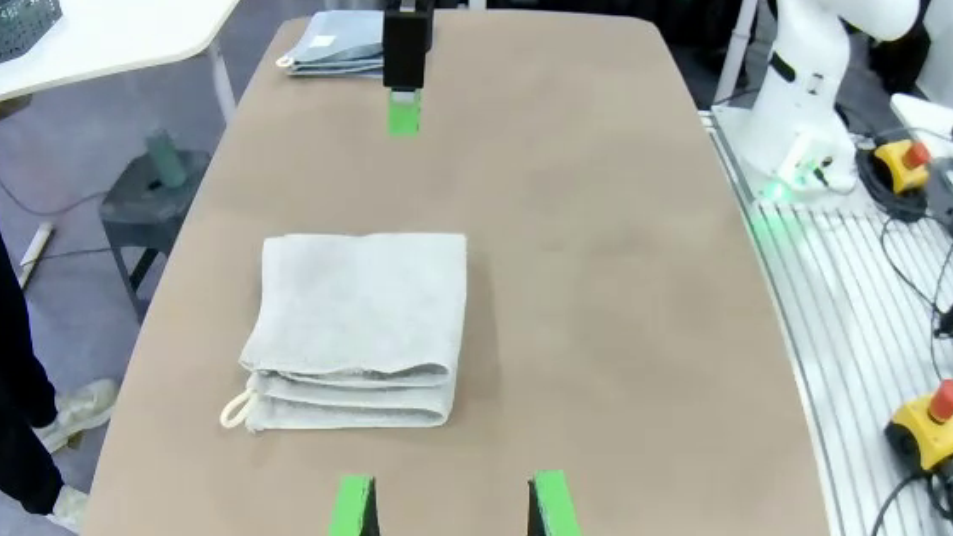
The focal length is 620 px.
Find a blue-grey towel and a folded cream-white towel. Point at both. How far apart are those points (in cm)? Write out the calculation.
Blue-grey towel: pixel (332, 45), depth: about 78.9 cm
Folded cream-white towel: pixel (356, 332), depth: about 52.1 cm
Offset across the image: about 41.9 cm
Depth offset = 78.9 - 52.1 = 26.8 cm
Straight-line distance = sqrt(offset across the image^2 + depth offset^2) = sqrt(41.9^2 + 26.8^2) = 49.7 cm
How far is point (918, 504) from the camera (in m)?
0.554
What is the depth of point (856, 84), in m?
2.226
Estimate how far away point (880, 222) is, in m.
0.812
